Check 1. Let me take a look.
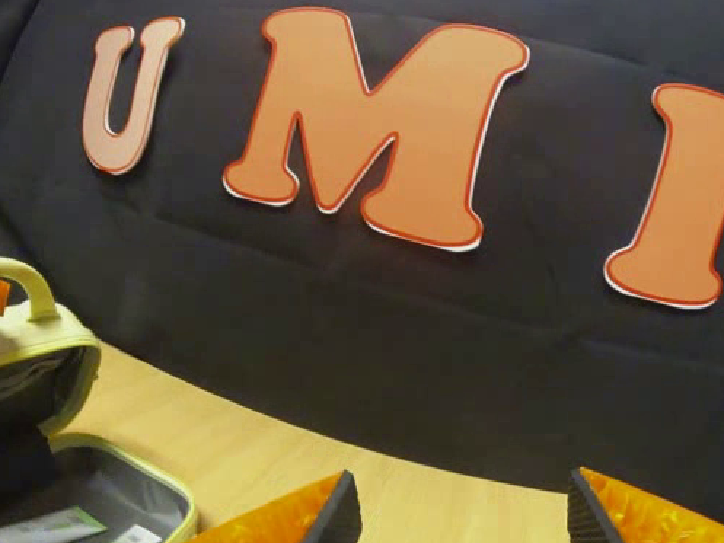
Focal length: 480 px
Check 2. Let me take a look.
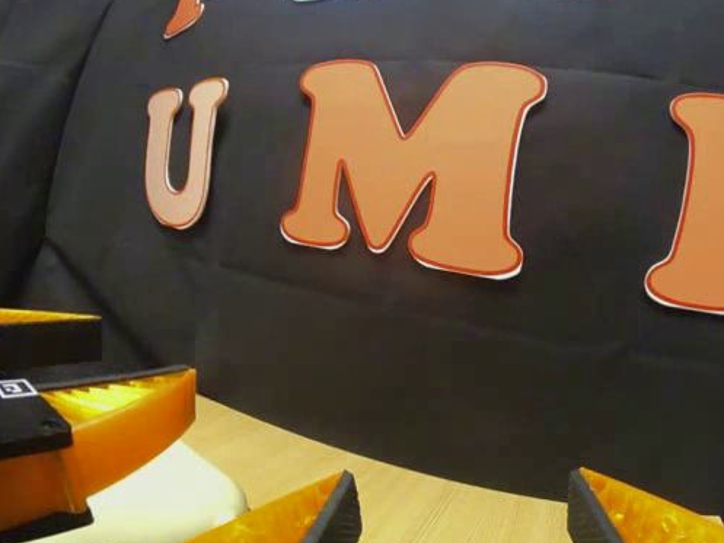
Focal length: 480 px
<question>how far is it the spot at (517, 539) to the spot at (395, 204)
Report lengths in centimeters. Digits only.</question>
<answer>52.7</answer>
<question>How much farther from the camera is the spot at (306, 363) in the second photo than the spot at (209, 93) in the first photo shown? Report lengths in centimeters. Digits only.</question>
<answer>10.3</answer>
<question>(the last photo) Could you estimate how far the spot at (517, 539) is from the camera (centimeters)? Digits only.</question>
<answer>48.9</answer>
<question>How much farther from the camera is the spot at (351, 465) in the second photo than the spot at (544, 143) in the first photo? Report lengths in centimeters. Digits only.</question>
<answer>20.5</answer>
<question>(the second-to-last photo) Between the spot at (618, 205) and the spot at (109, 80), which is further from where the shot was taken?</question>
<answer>spot at (109, 80)</answer>
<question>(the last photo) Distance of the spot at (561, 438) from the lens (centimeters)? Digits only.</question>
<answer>54.6</answer>
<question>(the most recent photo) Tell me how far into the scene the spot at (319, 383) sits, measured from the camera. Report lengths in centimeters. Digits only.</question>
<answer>71.8</answer>
